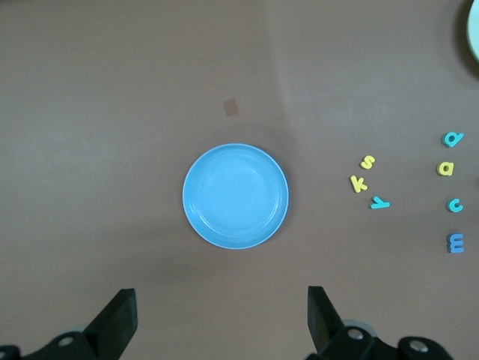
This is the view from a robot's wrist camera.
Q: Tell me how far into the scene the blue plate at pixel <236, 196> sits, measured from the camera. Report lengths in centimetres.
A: 55.7 centimetres
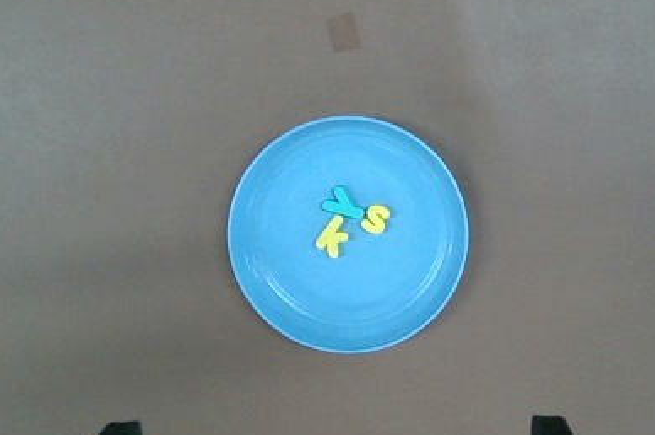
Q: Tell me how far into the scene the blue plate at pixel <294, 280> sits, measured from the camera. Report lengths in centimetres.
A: 55.7 centimetres
